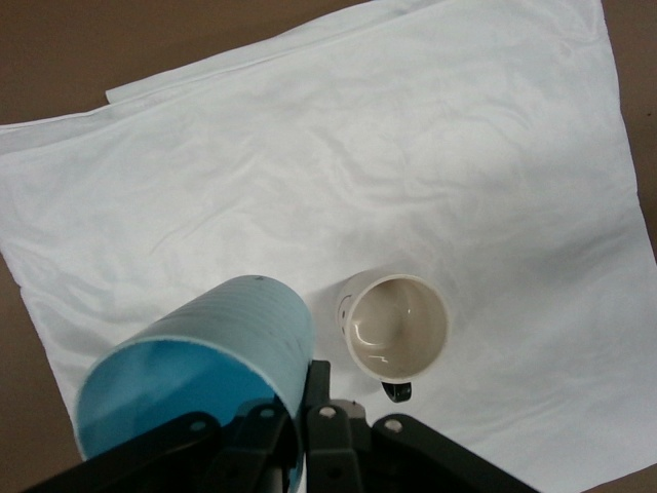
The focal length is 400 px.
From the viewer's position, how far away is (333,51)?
39.2 cm

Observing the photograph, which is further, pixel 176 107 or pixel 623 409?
pixel 623 409

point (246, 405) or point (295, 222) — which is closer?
point (246, 405)

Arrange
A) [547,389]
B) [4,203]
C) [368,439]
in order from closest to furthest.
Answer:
[368,439] → [4,203] → [547,389]

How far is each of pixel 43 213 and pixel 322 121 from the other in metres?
0.277

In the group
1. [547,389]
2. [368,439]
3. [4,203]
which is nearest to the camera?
[368,439]

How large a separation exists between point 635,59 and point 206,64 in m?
0.465

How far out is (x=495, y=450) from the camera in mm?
458

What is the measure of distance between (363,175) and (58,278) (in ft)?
1.024

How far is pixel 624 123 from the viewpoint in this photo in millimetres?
446

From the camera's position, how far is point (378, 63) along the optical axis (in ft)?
1.311

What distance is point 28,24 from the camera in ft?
1.168

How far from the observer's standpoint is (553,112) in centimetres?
43.0

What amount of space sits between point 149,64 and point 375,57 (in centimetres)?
21.9

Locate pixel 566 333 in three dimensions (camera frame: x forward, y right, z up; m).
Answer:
(0.455, 0.270, -0.095)

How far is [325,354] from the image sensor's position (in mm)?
421

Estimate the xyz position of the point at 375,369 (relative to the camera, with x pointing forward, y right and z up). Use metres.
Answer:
(0.385, 0.042, -0.115)

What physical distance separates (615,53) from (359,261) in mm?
366

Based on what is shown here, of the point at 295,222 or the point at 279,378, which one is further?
the point at 295,222

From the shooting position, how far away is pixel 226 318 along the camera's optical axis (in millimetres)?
132

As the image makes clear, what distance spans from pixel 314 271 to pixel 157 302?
15.8cm

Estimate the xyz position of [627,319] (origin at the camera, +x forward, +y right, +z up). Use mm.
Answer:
(466, 350, -82)

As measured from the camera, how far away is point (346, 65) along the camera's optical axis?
39.5 centimetres
